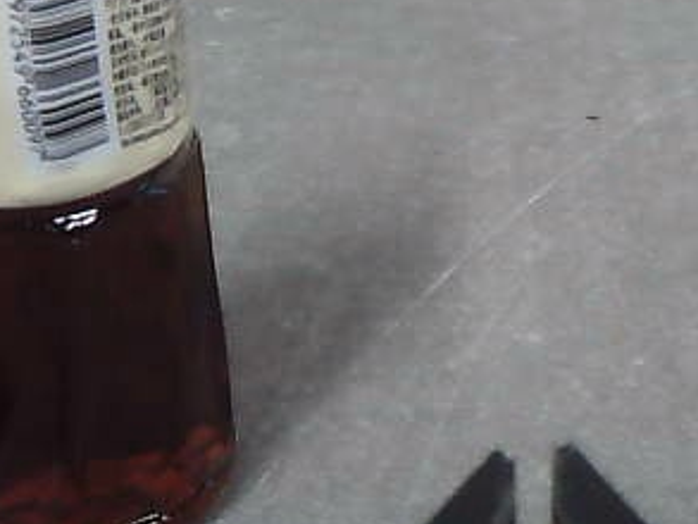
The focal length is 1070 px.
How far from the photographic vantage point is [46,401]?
0.23 meters

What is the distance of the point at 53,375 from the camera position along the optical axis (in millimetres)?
231

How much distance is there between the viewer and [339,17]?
52.6 centimetres

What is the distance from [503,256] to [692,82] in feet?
0.55

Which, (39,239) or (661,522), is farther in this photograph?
(661,522)

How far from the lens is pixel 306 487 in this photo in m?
0.28

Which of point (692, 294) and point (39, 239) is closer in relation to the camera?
point (39, 239)

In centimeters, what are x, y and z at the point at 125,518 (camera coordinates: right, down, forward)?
(-4.9, 5.8, 25.6)

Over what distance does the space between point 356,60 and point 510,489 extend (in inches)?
15.45

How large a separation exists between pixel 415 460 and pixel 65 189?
12.4 centimetres

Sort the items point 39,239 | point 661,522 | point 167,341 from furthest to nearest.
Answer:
point 661,522
point 167,341
point 39,239

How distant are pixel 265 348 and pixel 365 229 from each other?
0.07 metres

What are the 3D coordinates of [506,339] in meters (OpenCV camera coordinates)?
(0.048, 0.024, 0.326)

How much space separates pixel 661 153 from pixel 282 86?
163 millimetres

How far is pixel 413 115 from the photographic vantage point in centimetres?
44.5

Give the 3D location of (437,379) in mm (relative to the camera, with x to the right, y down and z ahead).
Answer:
(25, 34, 312)

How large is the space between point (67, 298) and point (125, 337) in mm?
17

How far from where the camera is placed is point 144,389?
243 mm

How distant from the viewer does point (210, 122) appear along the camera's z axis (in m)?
0.44

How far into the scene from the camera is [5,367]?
0.23 m

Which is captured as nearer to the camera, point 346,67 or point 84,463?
point 84,463

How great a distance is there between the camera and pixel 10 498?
25.1cm

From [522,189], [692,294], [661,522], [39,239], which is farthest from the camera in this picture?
[522,189]
